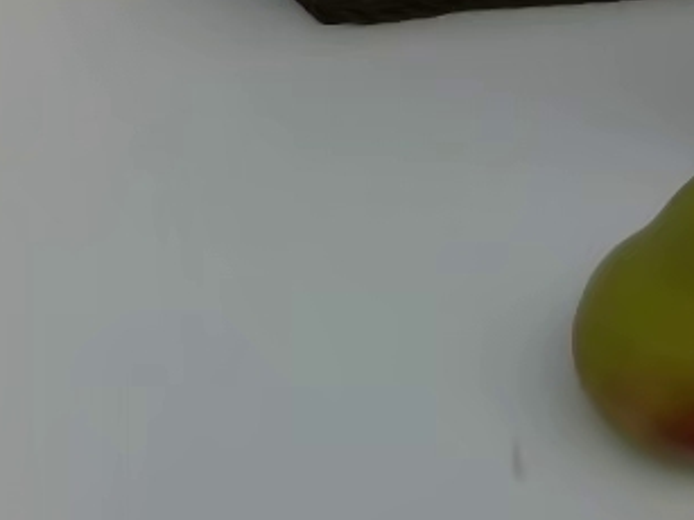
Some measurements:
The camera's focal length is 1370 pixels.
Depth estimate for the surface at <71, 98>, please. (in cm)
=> Its depth is about 46.8 cm.
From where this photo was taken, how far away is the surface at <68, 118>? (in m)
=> Somewhere near 0.461 m.
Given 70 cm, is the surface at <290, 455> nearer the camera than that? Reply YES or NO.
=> YES.
